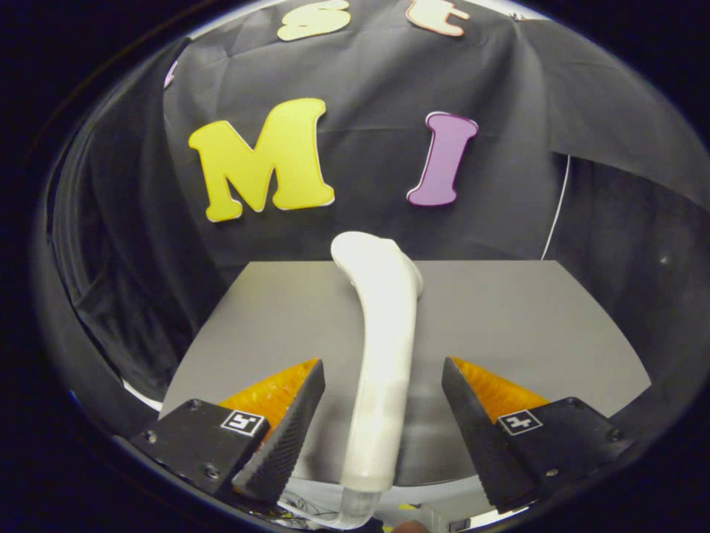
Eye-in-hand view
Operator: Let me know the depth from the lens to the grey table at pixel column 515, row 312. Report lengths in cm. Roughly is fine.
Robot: approx. 22 centimetres
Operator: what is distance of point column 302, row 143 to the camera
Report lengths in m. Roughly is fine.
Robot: approx. 0.45 metres
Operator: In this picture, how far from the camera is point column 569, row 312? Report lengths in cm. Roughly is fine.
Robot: approx. 20 centimetres
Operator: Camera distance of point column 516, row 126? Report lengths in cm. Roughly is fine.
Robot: approx. 41 centimetres
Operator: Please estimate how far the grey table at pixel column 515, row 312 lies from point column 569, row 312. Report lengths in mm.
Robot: approx. 88 millimetres
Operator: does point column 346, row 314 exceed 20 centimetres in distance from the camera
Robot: yes
